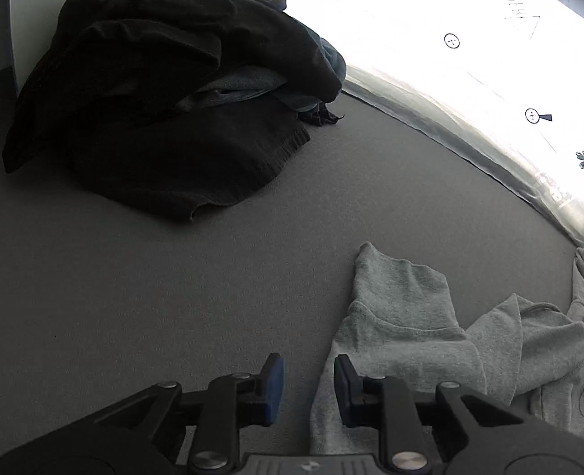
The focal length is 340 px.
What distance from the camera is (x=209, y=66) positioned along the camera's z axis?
0.255 metres

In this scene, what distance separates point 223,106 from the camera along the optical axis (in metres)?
0.311

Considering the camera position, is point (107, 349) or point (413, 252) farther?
point (413, 252)

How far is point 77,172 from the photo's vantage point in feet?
0.970

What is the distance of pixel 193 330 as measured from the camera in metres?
0.221

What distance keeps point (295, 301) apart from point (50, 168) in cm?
31.4

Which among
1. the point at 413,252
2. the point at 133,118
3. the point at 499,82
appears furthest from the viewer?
the point at 499,82

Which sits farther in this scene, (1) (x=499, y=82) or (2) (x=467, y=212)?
(1) (x=499, y=82)

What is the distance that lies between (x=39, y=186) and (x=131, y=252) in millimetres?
162

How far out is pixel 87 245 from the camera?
9.92 inches

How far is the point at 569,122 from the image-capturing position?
0.408 metres

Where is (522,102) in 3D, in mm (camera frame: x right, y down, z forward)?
(388, -251, 453)

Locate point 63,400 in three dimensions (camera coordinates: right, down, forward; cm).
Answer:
(-14.8, 9.7, 16.1)

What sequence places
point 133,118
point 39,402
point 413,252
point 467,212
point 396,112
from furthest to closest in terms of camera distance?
point 396,112 > point 467,212 > point 413,252 > point 133,118 > point 39,402

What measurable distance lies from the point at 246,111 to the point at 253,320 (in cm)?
21.3

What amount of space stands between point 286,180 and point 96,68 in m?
0.231

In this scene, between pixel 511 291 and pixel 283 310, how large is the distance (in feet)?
0.875

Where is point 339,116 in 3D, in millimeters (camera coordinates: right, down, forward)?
(73, -197, 519)

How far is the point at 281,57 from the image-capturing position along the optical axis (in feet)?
1.003

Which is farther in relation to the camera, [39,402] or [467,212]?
[467,212]

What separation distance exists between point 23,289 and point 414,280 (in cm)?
33.5

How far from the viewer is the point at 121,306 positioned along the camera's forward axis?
0.222 meters

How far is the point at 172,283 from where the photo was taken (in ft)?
0.803
